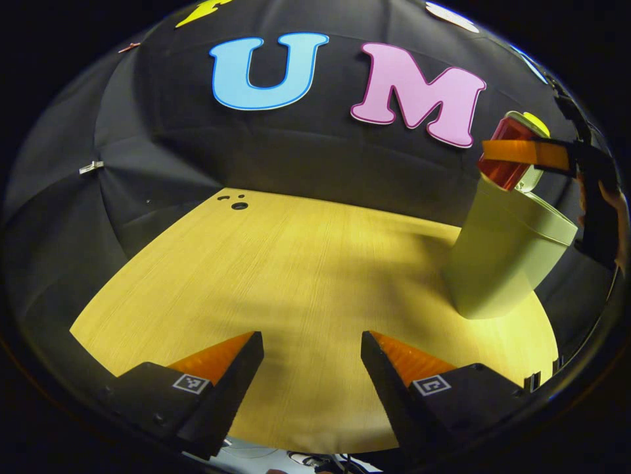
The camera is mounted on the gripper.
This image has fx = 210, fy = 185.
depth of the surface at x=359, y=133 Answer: 496 mm.
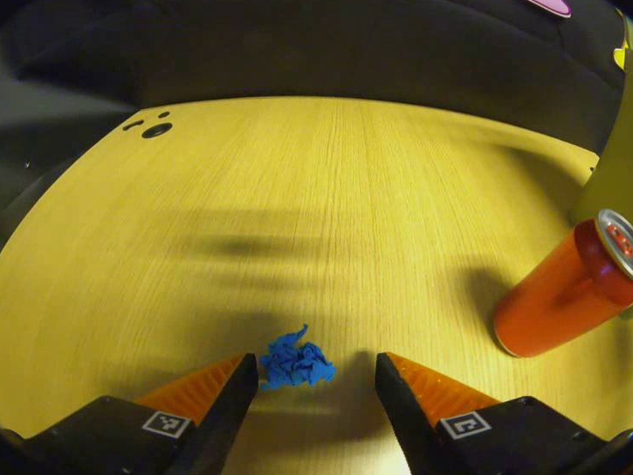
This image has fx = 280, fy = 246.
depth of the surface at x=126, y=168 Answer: 281 mm.
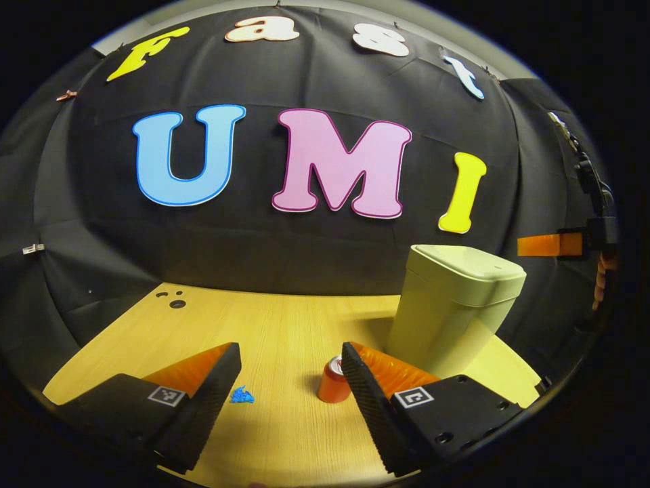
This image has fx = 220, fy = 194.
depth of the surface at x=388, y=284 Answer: 663 mm.
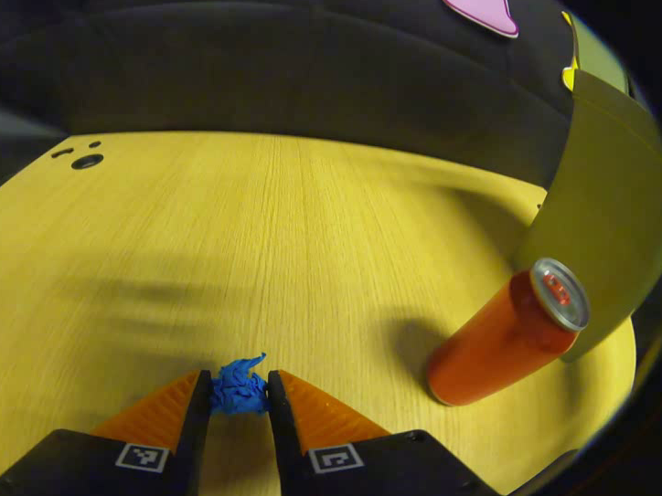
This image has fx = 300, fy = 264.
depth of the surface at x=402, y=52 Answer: 323 mm.
